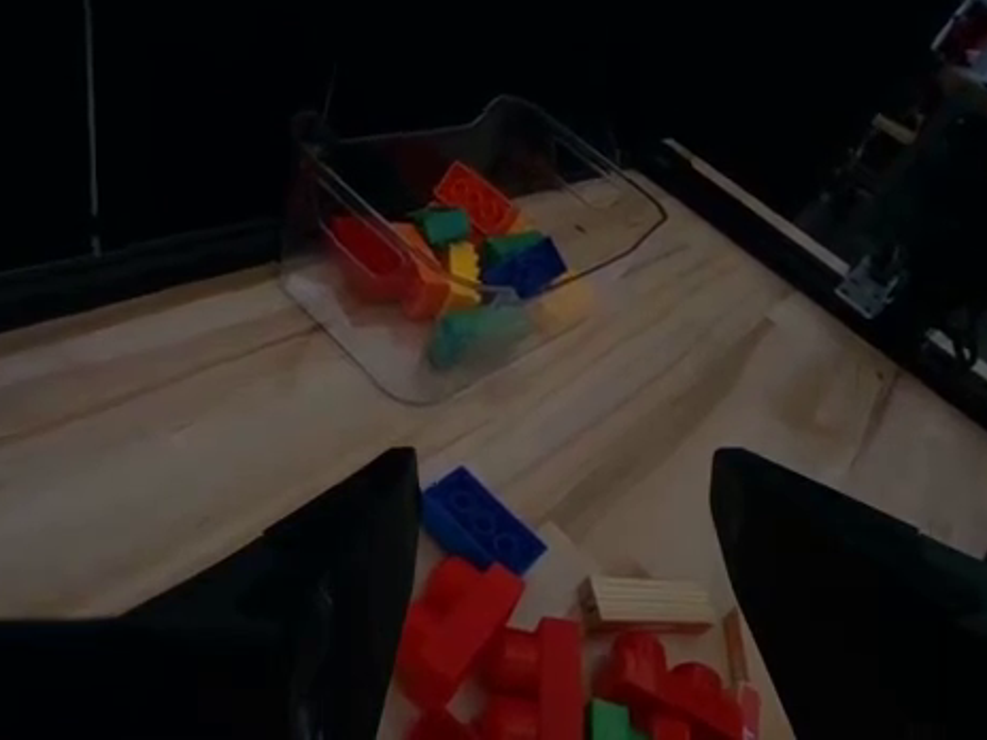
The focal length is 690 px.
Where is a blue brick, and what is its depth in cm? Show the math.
Position in the image: (473, 526)
Endpoints: (432, 486), (523, 573)
Size in the image = sqrt((523 - 432)^2 + (573 - 486)^2) = 126 px
Physical size: about 6.4 cm
Distance = focal length * physical size / size in the image = 690 * 6.4 / 126 = 35.0 cm
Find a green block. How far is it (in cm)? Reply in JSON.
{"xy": [445, 222], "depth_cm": 52.5}
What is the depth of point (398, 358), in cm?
45.2
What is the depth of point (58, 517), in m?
0.296
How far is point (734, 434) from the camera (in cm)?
54.8
